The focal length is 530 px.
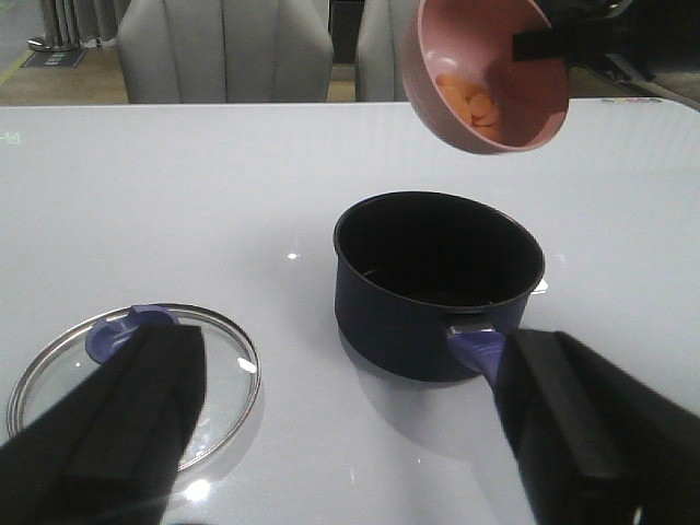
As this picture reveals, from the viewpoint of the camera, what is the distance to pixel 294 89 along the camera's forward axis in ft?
4.130

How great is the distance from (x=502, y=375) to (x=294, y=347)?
357 mm

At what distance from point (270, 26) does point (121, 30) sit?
0.316m

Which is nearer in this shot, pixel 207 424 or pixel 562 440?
pixel 562 440

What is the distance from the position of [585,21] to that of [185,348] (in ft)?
1.124

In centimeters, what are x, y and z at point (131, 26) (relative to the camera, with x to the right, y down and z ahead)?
(-44.8, -43.3, 110.6)

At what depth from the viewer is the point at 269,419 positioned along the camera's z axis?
38.9 centimetres

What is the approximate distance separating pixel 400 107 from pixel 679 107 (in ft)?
1.796

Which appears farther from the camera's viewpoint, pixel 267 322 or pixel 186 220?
pixel 186 220

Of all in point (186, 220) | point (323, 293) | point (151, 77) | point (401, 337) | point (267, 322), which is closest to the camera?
point (401, 337)

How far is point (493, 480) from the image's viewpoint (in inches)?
14.17

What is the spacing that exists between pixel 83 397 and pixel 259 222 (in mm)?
526

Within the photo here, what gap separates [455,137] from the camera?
1.146 feet

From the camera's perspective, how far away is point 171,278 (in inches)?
20.17

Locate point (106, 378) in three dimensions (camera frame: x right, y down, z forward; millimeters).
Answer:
(-39, 22, 86)

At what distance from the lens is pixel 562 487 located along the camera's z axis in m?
0.079

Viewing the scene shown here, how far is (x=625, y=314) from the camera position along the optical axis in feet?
1.648

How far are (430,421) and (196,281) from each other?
0.254 m

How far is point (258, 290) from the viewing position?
0.506 m

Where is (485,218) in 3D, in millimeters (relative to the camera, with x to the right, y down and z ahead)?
(121, -18, 485)

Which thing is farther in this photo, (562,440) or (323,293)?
(323,293)

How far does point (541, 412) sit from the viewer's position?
0.087 metres

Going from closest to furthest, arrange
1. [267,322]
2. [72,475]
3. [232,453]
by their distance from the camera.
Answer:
1. [72,475]
2. [232,453]
3. [267,322]
